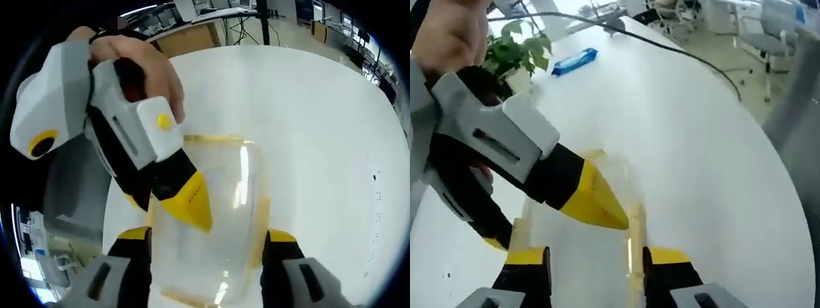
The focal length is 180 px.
Seen from the camera, the potted plant seen at (520, 49) lies at a depth of 44.7 cm.
The estimated depth of the blue packet seen at (574, 62) from the camera is 57.6 cm.
A string stretched from the white table seen at (690, 148) to the potted plant seen at (520, 49) would measure 55.5 cm.
How much farther the white table seen at (690, 148) is than point (494, 112) from the camera: 16.2 cm.
Between point (593, 217) and the blue packet seen at (574, 62), the distance is 61.3 cm.
Point (593, 217) lies at roughly 10.0 cm from the camera.
When point (492, 122) and point (628, 297) are compared by camera distance, the farther is point (628, 297).
Straight-line distance, point (667, 278) to point (492, 122): 10.7 cm.
